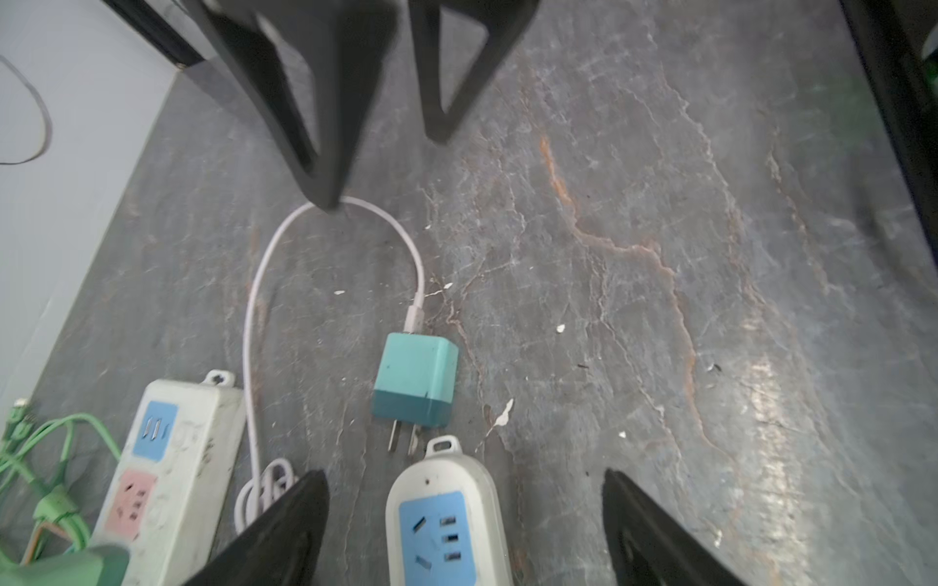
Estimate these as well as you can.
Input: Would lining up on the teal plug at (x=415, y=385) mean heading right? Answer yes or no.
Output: no
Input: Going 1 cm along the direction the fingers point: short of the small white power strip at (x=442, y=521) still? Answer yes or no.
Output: yes
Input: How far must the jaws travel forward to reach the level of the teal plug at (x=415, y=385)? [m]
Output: 0.078 m along the approach axis.
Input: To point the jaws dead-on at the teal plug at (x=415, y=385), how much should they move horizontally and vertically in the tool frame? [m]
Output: You'd move 0.025 m left and 0.032 m down.
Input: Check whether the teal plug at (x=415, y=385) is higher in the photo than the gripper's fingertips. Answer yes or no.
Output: Yes.
